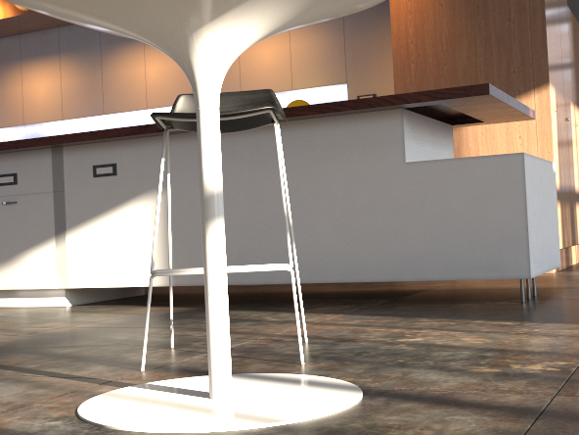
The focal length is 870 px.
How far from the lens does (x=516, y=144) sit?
588 cm

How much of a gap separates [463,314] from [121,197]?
2.09 m

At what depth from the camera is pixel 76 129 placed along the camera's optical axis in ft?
27.8

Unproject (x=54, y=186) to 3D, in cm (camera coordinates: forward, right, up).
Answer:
(492, -134, 18)

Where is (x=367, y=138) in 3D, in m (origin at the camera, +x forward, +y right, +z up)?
(4.11, 0.37, 0.37)

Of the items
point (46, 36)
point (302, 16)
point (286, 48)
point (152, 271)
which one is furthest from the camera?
point (46, 36)

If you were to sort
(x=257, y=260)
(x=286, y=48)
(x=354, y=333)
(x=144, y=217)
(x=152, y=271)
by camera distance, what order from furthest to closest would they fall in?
(x=286, y=48)
(x=144, y=217)
(x=257, y=260)
(x=354, y=333)
(x=152, y=271)

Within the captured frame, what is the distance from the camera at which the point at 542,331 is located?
282 centimetres

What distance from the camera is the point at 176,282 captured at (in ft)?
15.0

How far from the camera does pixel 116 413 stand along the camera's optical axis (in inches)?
70.3

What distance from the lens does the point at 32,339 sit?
3.32 m

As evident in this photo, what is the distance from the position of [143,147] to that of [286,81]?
2789mm

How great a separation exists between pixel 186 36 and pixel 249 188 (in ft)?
8.42

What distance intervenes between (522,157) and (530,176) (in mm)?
154

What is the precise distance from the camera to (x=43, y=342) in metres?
3.20

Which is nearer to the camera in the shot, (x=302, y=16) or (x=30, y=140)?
(x=302, y=16)

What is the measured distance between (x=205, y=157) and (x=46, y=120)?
6828 millimetres

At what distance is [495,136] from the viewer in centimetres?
595

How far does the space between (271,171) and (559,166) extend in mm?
2591

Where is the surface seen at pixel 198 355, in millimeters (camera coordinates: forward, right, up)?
(2657, -281, -422)

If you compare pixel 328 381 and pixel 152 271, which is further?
pixel 152 271

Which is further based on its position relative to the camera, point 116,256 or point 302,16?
point 116,256

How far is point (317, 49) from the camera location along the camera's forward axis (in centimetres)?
711
